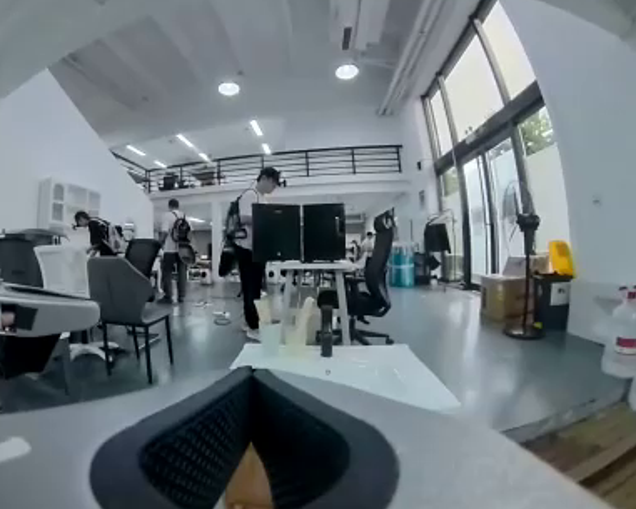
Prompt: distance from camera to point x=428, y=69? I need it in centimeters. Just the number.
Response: 441.7

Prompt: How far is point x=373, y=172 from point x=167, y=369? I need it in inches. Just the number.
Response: 239.3

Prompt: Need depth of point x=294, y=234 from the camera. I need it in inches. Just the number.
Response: 77.1

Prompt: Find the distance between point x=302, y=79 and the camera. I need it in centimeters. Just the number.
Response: 592.1

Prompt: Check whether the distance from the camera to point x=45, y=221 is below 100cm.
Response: no

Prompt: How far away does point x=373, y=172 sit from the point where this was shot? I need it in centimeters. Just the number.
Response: 623.7

